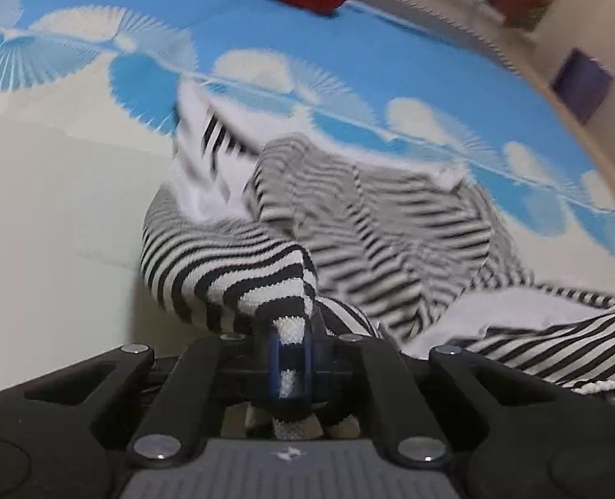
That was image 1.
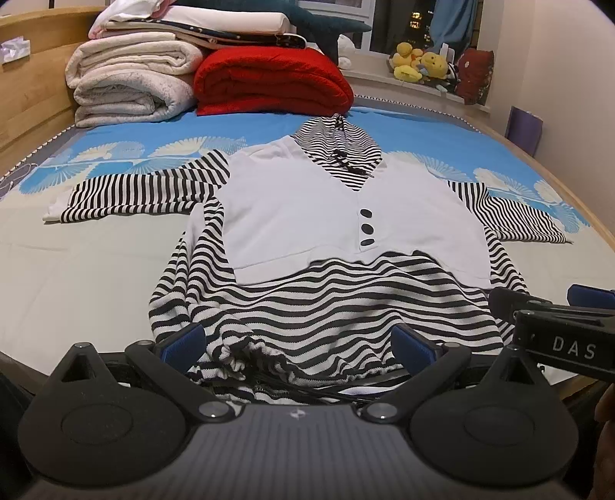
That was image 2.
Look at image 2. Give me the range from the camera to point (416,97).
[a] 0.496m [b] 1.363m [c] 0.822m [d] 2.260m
[b]
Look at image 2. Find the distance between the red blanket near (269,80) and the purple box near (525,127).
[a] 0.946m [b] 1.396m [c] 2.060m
[b]
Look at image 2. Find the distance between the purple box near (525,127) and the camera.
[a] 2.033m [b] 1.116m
[b]
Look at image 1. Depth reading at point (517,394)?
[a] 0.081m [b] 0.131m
[a]
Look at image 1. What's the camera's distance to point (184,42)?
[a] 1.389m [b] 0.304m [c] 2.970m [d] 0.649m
[d]
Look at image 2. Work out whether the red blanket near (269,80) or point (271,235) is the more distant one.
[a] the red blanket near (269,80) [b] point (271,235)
[a]
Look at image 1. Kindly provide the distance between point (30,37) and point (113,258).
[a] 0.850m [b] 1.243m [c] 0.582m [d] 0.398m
[d]
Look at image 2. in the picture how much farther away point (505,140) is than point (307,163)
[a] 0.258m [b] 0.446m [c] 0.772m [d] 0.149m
[b]
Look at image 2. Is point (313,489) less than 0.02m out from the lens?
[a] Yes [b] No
[b]
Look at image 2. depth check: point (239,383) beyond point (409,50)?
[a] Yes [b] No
[b]
